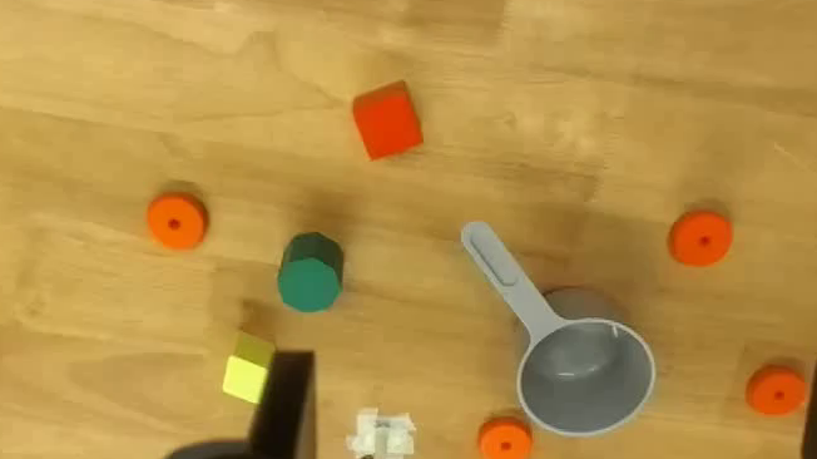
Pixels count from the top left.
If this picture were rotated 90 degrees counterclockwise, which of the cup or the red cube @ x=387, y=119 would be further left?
the red cube

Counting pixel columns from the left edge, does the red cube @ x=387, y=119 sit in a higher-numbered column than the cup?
no

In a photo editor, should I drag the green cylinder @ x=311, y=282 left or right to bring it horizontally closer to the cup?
right

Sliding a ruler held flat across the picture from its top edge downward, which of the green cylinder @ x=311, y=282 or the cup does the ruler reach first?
the green cylinder

